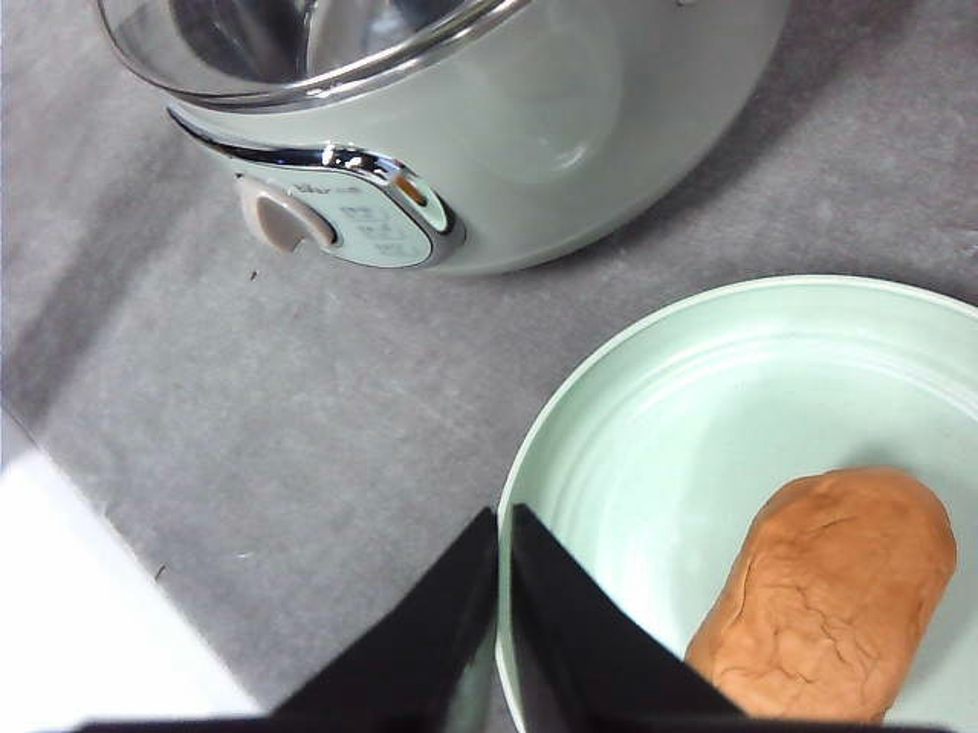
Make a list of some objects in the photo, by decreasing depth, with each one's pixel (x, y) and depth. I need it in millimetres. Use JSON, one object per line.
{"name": "light green plate", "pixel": [653, 463], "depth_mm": 256}
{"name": "brown bread roll", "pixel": [825, 605], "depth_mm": 176}

